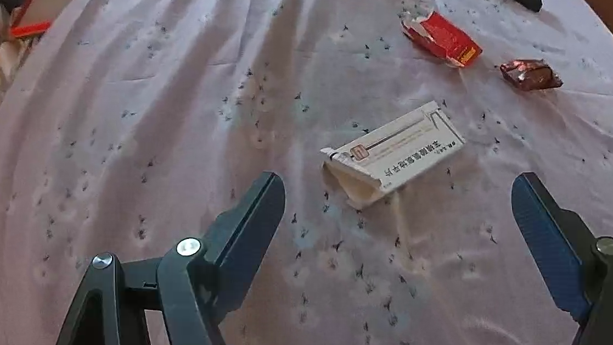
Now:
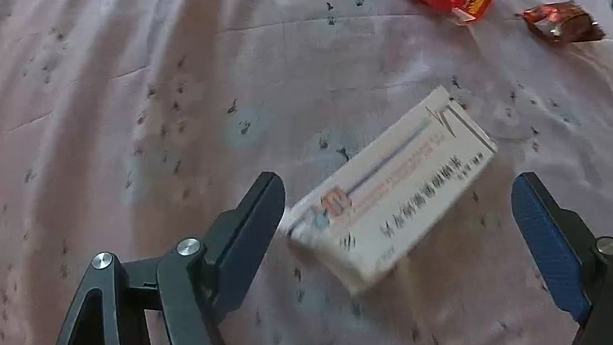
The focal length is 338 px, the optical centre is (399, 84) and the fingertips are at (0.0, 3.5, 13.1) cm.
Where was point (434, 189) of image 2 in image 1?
[420, 155]
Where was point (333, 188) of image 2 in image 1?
[358, 144]
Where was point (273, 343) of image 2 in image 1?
[300, 235]
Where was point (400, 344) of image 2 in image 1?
[386, 249]
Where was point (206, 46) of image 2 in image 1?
[284, 57]
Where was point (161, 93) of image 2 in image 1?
[254, 76]
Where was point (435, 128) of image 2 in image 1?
[426, 123]
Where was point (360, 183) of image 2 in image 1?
[375, 145]
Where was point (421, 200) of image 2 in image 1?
[411, 160]
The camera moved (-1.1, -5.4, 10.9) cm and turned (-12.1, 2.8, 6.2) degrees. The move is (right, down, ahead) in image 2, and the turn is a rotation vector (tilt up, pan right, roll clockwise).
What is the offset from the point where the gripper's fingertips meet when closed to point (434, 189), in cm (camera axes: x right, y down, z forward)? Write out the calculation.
Match in image 1: (420, 155)
Lens distortion: small
With the camera's turn undone = (420, 155) rotated by (12.1, -2.8, -6.2) degrees = (407, 81)
Parallax in y = 81 - 189 = -108 px
Pixels from centre = 81 - 84 = -3 px
Depth = (focal length * move down - pixels from centre * move ahead) / parallax = (338 * (-5.4) - (-3) * 10.9) / (-108) = (-1825.2 - (-32.7)) / (-108) = -1792.5 / (-108) = 16.6 cm
Right of the camera = (x - centre x) * depth / focal length = (434 - 399) * 16.6 / 338 = 1.7 cm
Down from the camera = (y - centre y) * depth / focal length = (189 - 84) * 16.6 / 338 = 5.2 cm
From the fingertips = (right, down, depth) - fingertips = (1.7, 5.2, 16.6) - (0.0, 3.5, 13.1) = (1.7, 1.7, 3.5) cm
If I closed now, would that point be between the fingertips? no
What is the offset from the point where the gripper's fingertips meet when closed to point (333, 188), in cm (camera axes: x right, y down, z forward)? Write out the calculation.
Match in image 1: (358, 144)
Lens distortion: small
With the camera's turn undone = (358, 144) rotated by (12.1, -2.8, -6.2) degrees = (345, 77)
Parallax in y = 77 - 188 = -111 px
Pixels from centre = 77 - 84 = -7 px
Depth = (focal length * move down - pixels from centre * move ahead) / parallax = (338 * (-5.4) - (-7) * 10.9) / (-111) = (-1825.2 - (-76.3)) / (-111) = -1748.9 / (-111) = 15.8 cm
Right of the camera: about -3.2 cm
Down from the camera: about 5.1 cm
From the fingertips = (right, down, depth) - fingertips = (-3.2, 5.1, 15.8) - (0.0, 3.5, 13.1) = (-3.2, 1.6, 2.7) cm
If I closed now, would that point be between the fingertips? no
